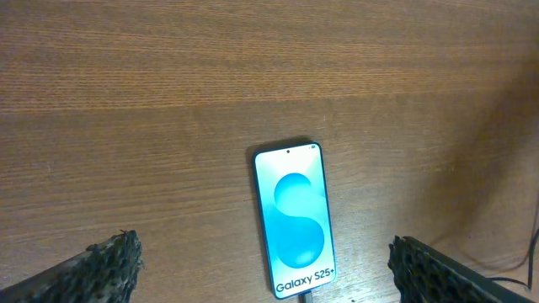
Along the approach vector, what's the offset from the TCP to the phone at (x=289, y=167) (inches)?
That'd be 7.0 inches.
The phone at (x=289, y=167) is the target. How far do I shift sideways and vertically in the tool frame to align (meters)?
You'd move 0.020 meters to the right and 0.067 meters down.
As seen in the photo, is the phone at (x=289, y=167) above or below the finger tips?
In the photo, the phone at (x=289, y=167) is above the finger tips.
